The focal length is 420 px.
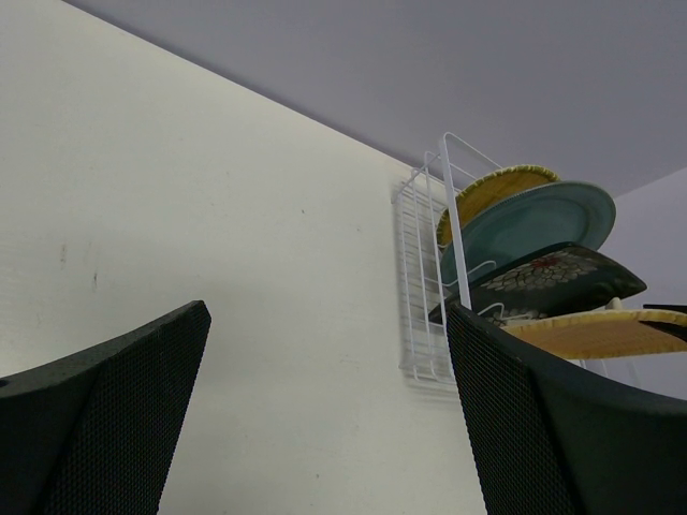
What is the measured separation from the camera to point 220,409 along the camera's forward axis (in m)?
0.341

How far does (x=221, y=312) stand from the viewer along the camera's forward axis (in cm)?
37.1

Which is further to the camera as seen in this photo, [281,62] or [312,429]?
[281,62]

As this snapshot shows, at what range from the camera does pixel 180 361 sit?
0.416 ft

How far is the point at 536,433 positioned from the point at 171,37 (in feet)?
1.584

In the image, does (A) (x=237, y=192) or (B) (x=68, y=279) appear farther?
(A) (x=237, y=192)

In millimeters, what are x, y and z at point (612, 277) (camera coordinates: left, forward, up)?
(-290, 446, -18)

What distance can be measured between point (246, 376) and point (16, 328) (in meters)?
0.169

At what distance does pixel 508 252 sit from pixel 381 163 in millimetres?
215

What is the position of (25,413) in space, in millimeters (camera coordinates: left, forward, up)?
(50, 66, -24)

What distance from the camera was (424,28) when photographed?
443 mm

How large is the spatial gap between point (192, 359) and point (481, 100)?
0.532 meters

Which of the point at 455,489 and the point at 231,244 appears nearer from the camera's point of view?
the point at 231,244

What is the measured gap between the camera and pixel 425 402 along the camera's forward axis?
487mm

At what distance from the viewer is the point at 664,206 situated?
2.424 ft

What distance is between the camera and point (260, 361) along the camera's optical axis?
1.238 feet

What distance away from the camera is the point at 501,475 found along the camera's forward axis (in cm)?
9.8

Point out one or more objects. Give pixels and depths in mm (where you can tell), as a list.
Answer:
- orange plate [602, 334]: 384 mm
- yellow plate [496, 193]
- black plate [558, 281]: 462 mm
- teal plate [536, 220]: 504 mm
